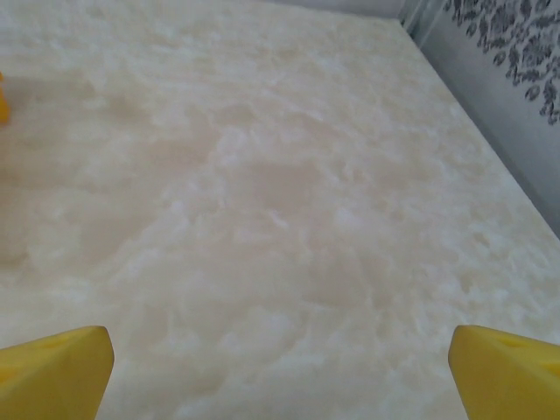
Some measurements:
Prompt: farther from camera: the patterned wall located at (x=516, y=44) than the spot at pixel (x=282, y=347)? Write 1 for yes and 0 for no.
Response: 1

Prompt: What's the depth to the spot at pixel (x=343, y=379) in centimeters? A rough figure will do.
Response: 18 centimetres

Prompt: Roughly how far is the spot at pixel (x=532, y=39) from the spot at pixel (x=381, y=284) in the actual scene in centimeters? A rough figure will do.
Response: 30 centimetres

